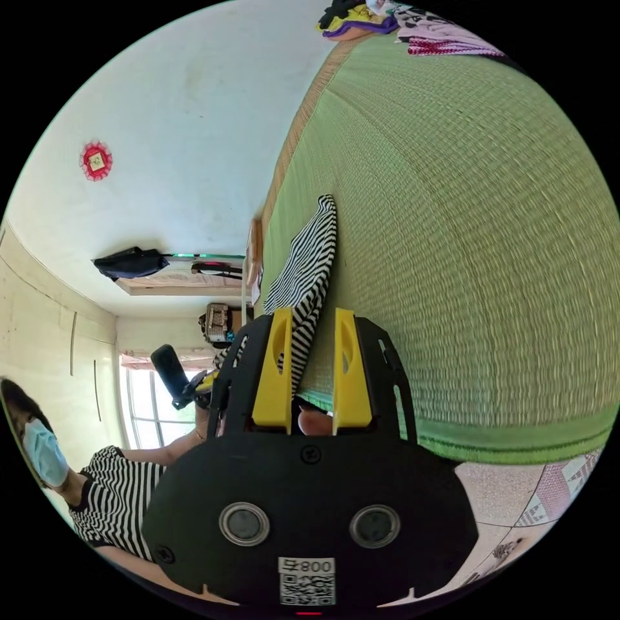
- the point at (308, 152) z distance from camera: 424 mm.
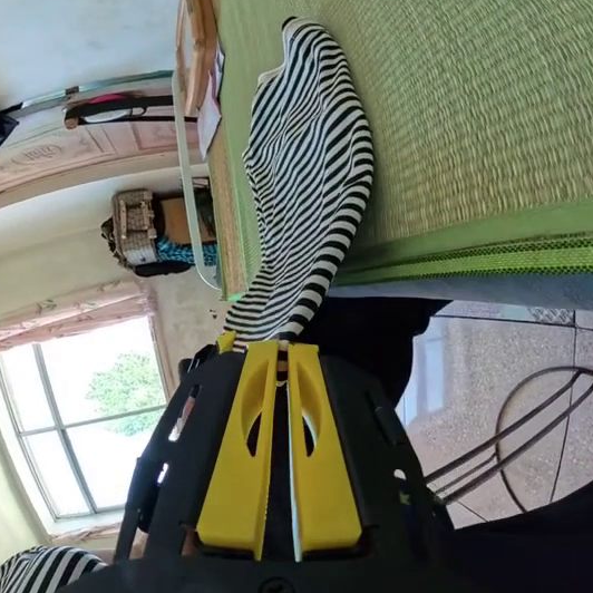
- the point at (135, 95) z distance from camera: 1362 mm.
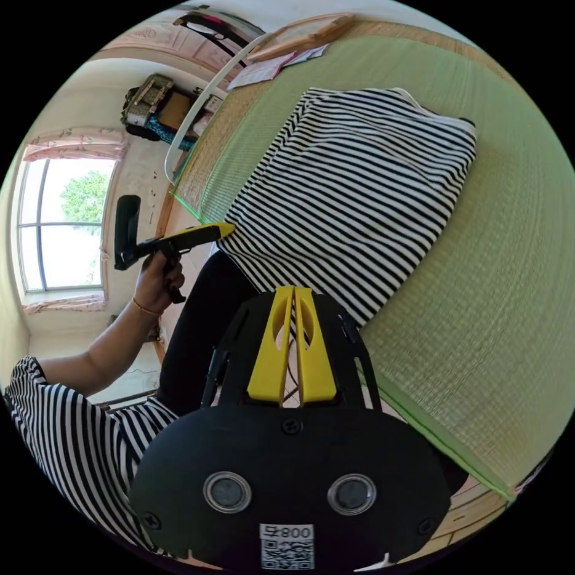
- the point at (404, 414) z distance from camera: 187 mm.
